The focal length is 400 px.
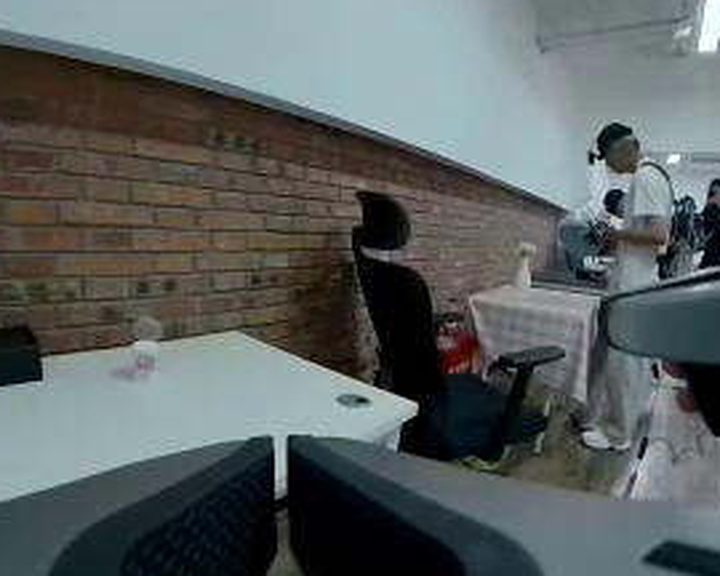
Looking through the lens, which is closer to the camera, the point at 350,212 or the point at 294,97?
the point at 294,97

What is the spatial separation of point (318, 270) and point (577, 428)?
1.964 metres

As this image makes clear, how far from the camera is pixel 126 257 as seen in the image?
34.10 inches

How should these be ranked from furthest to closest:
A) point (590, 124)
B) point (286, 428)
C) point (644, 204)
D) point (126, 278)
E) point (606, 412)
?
1. point (590, 124)
2. point (606, 412)
3. point (644, 204)
4. point (126, 278)
5. point (286, 428)

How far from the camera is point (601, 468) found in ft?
6.352

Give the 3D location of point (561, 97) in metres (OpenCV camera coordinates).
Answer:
(2.227, -1.965, 3.965)

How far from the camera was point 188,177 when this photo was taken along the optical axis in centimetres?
97.0

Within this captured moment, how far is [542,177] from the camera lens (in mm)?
3406

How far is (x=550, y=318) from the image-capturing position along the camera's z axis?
1943mm

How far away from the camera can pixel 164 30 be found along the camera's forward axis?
700mm

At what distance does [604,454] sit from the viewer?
2066 mm

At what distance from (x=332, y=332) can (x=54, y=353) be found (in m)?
0.985

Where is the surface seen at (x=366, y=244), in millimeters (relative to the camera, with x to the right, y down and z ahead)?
(23, -140, 1289)

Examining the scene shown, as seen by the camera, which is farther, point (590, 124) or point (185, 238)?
point (590, 124)

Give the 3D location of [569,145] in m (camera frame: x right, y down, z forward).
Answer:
(2.430, -1.553, 4.326)

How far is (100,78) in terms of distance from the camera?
72.8cm

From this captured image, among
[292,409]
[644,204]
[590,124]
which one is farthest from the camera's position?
[590,124]

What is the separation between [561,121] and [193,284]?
428.5cm

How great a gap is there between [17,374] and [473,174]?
7.787 ft

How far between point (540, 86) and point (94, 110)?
361.1cm

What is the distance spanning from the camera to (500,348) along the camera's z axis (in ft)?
7.008

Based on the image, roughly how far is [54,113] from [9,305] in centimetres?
44.2

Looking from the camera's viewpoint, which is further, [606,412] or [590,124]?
[590,124]
